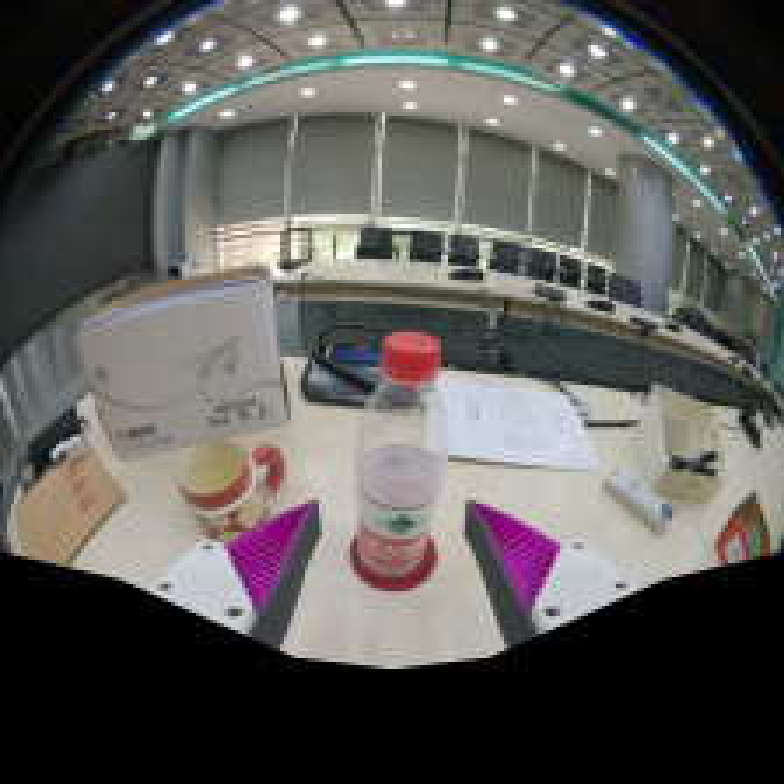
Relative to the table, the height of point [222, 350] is 0.145 metres.
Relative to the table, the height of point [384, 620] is 0.000 metres.
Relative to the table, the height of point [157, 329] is 0.193 metres.
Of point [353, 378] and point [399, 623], point [399, 623] is lower.
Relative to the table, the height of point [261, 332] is 0.159 metres.
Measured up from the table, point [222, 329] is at 0.174 metres.
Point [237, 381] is 0.096 metres above the table.
